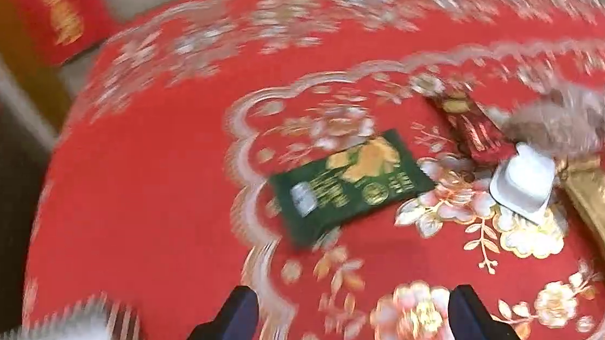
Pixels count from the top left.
Looking at this picture, how long is the dark green packet, in cm? Digits only.
9.3
Range to the dark green packet, in cm? Digits only.
20.2
